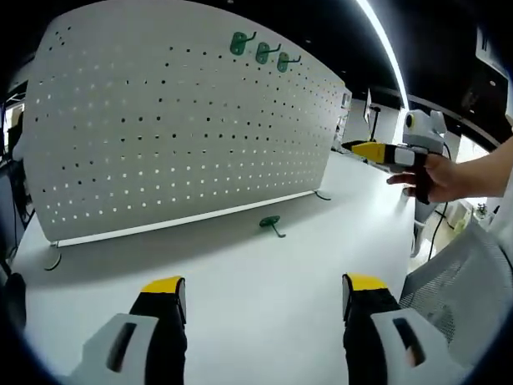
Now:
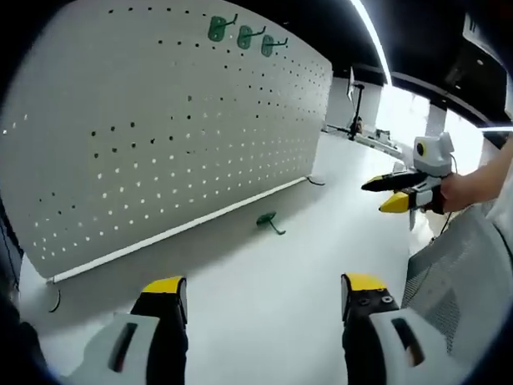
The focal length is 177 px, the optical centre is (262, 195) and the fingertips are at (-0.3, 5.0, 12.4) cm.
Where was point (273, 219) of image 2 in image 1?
[276, 224]
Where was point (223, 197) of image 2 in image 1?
[231, 197]
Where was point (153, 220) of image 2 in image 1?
[164, 206]
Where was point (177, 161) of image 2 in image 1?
[193, 157]
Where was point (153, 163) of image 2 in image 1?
[171, 155]
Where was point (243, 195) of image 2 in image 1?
[250, 198]
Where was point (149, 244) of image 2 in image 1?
[157, 229]
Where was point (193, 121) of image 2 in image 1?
[211, 123]
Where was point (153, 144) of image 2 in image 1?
[174, 139]
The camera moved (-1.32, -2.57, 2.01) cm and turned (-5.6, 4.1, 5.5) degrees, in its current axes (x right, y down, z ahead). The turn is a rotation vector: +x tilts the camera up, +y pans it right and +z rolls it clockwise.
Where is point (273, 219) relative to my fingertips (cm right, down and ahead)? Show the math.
Same point in image 1: (276, 224)
Lens distortion: too large to triangulate
Depth by eye ≈ 33.6 cm
Right of the camera = (x − centre x) × depth ÷ focal length = (273 − 262) × 33.6 ÷ 177 = 2.1 cm
Down from the camera = (y − centre y) × depth ÷ focal length = (219 − 195) × 33.6 ÷ 177 = 4.6 cm
From the fingertips = (right, down, depth) − fingertips = (2.1, 4.6, 33.6) − (-0.3, 5.0, 12.4) = (2.4, -0.4, 21.2) cm
Between the fingers? no
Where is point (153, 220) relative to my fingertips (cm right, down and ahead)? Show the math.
Same point in image 1: (164, 206)
Lens distortion: large, but it has little effect on this depth
With the camera's turn undone = (164, 206) rotated by (5.6, -4.1, -5.5) degrees = (148, 199)
Disparity in y = 199 − 220 = -21 px
Pixels from centre = 199 − 195 = 4 px
Depth = (focal length × move down − pixels from centre × move ahead) ÷ disparity = (177 × (-2.57) − 4 × 2.01) ÷ (-21) = (-454.89 − 8.04) ÷ (-21) = -462.93 ÷ (-21) = 22.0 cm
Right of the camera ≈ -15.9 cm
Down from the camera ≈ 3.5 cm
From the fingertips = (right, down, depth) − fingertips = (-15.9, 3.5, 22.0) − (-0.3, 5.0, 12.4) = (-15.6, -1.5, 9.6) cm
Between the fingers? no
